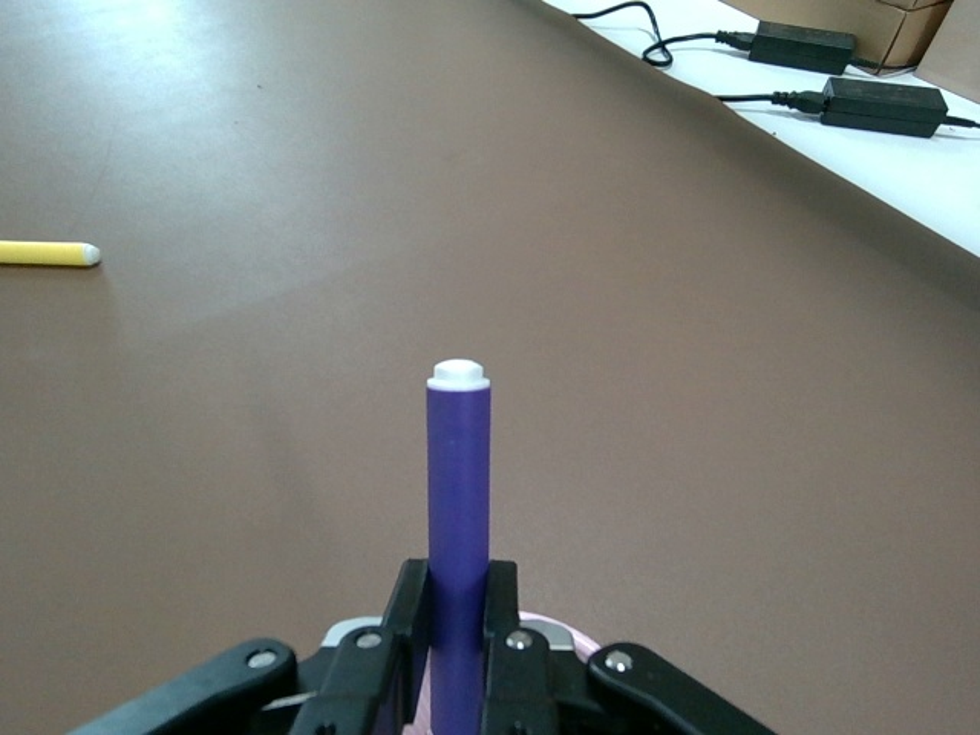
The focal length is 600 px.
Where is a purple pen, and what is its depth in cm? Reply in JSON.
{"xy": [457, 394], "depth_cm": 14.1}
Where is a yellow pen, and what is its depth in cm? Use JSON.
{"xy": [16, 253], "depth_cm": 42.1}
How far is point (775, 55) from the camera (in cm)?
66.9
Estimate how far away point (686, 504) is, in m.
0.31
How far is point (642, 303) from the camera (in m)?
0.41
